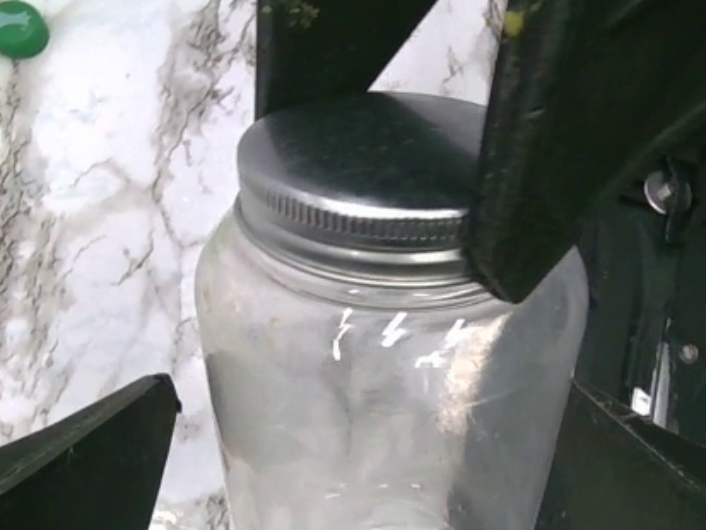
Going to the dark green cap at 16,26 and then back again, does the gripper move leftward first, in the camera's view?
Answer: Yes
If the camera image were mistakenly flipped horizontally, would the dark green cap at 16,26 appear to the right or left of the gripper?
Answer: Right
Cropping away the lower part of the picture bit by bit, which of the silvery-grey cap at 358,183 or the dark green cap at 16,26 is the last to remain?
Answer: The dark green cap
